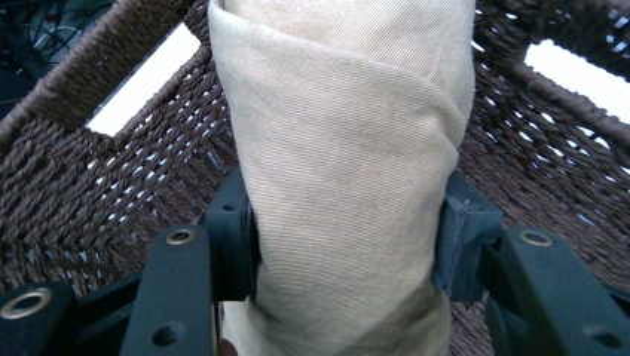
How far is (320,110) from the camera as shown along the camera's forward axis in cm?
6.8

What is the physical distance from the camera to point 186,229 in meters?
0.075

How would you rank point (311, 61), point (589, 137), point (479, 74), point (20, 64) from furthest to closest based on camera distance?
point (20, 64)
point (479, 74)
point (589, 137)
point (311, 61)

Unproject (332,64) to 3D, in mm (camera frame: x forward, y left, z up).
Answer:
(64, -3, 23)

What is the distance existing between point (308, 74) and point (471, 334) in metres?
0.178

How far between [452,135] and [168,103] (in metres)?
0.179

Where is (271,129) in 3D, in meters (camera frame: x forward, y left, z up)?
(0.072, 0.010, 0.011)

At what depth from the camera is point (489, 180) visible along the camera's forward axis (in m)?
0.193

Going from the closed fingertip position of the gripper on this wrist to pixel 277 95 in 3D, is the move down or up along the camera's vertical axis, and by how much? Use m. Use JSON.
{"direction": "up", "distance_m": 0.025}

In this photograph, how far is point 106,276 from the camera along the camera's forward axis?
0.228 m

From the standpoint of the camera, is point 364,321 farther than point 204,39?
No

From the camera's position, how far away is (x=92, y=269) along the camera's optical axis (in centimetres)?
22.2

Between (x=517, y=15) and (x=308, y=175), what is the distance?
0.348 feet

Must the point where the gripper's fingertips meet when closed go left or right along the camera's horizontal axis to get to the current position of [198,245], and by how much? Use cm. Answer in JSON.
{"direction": "left", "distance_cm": 3.5}

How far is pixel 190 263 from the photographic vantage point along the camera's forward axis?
0.065 metres

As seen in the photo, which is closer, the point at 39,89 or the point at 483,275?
the point at 483,275

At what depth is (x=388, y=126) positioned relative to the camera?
69mm

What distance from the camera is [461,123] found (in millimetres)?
76

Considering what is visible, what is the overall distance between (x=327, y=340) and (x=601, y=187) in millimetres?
155

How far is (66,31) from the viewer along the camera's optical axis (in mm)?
1302

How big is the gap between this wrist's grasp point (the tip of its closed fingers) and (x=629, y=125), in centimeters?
11.7

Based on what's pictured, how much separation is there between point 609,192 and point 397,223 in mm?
141

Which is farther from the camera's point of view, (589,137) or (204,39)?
(204,39)

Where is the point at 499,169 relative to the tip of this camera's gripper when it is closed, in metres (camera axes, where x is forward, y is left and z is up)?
(0.079, -0.101, 0.013)

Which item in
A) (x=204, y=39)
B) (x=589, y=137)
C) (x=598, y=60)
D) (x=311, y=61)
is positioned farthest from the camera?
(x=204, y=39)

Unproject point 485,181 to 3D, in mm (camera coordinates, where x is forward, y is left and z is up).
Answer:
(193, -102, -2)

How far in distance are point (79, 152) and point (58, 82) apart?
44mm
